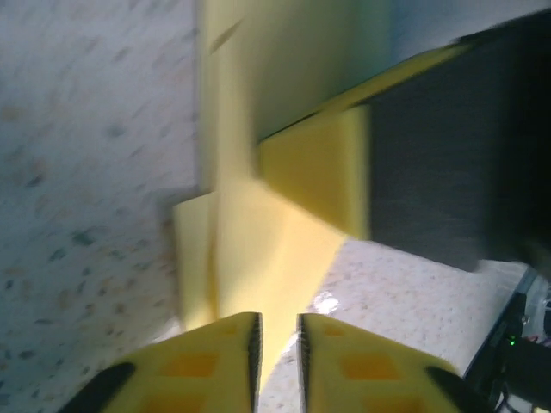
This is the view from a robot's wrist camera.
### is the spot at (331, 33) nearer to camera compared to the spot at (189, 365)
No.

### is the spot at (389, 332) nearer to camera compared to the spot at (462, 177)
No.

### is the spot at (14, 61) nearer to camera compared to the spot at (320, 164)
Yes.

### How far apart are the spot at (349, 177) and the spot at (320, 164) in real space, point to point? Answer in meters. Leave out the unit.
0.009

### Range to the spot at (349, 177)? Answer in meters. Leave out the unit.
0.084

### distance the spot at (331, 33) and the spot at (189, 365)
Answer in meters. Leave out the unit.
0.120

